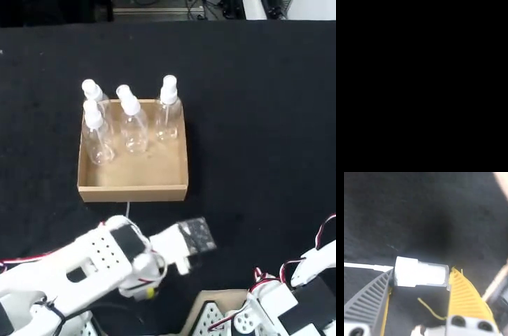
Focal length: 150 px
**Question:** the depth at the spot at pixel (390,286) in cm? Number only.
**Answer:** 11.7

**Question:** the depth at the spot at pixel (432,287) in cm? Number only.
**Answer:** 15.1

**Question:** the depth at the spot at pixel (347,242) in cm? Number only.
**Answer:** 12.9

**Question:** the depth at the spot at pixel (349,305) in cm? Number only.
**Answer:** 8.6

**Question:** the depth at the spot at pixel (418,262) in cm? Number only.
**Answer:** 12.7

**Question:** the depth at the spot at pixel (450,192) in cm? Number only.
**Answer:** 11.8

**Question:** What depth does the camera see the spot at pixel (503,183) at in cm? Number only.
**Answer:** 11.7

